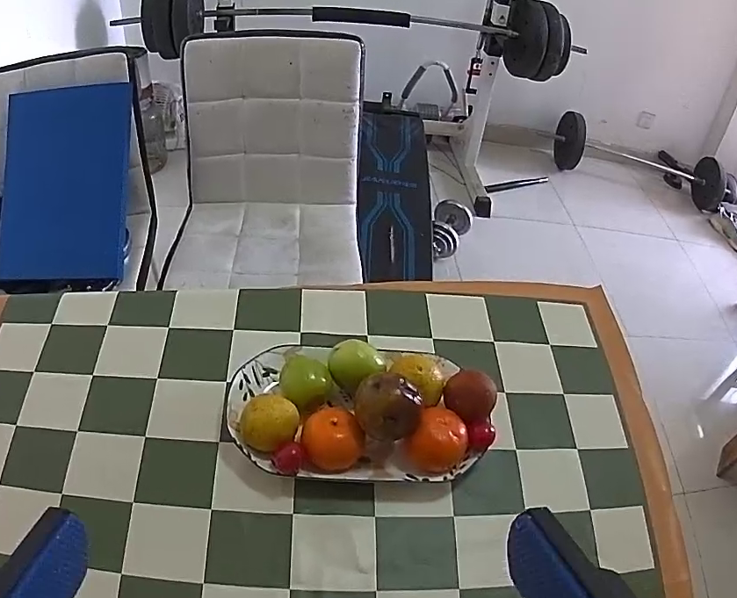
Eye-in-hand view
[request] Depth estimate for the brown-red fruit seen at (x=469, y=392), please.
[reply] Its depth is about 0.54 meters.
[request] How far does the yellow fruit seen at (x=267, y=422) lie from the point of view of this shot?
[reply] Its depth is about 0.49 meters.
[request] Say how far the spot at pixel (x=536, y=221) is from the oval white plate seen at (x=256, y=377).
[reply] Around 1.80 meters.
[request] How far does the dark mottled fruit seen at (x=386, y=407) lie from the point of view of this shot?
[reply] About 0.48 meters.
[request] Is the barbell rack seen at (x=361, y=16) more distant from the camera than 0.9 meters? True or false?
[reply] true
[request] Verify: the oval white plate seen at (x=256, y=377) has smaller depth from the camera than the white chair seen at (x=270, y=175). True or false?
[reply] true
